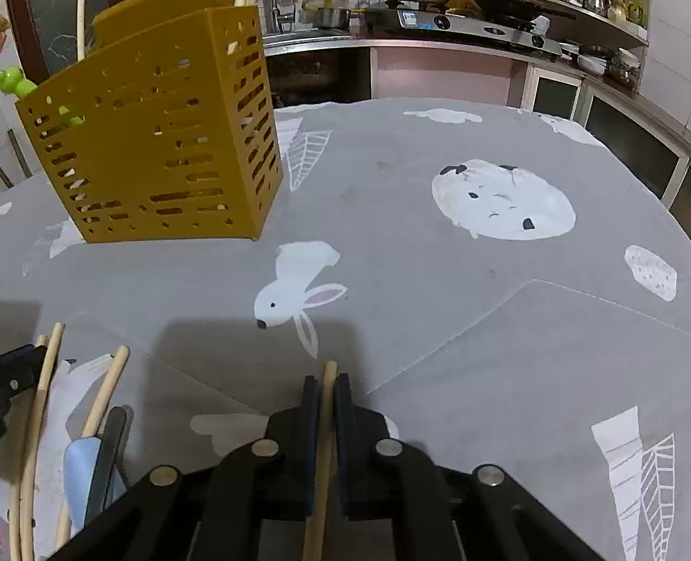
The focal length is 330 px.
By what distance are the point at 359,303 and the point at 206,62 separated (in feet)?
0.426

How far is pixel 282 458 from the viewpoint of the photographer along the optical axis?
2.68 inches

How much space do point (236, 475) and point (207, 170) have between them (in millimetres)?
145

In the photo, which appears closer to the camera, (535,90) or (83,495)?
(83,495)

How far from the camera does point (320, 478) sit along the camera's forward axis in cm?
10.1

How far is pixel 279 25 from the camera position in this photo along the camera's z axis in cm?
100.3

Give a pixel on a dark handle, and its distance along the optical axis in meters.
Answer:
[109,447], 0.095 meters

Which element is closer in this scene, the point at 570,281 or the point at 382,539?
the point at 382,539

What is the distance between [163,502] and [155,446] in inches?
2.89

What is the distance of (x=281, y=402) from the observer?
12.0 cm

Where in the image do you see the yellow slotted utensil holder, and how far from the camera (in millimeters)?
(157,161), 147 millimeters

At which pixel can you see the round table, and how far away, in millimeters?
[511,321], 140 millimeters

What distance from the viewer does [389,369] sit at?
12.8 centimetres

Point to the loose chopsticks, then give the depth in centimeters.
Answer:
[109, 386], 11.9 centimeters

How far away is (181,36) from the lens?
9.9cm

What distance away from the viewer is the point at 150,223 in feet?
0.589

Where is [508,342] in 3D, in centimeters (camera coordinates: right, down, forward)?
(7.3, 2.7, 13.3)

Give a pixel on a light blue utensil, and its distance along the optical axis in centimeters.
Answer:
(82, 469), 8.7 centimeters

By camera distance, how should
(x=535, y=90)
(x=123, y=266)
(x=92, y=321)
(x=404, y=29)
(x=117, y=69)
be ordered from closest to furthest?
(x=117, y=69), (x=92, y=321), (x=123, y=266), (x=404, y=29), (x=535, y=90)

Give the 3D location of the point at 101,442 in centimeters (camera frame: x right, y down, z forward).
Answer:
(-9.9, 6.5, 9.5)

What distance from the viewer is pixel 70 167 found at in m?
0.144

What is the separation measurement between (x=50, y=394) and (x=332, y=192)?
0.208 metres

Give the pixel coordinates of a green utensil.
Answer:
(15, 83)
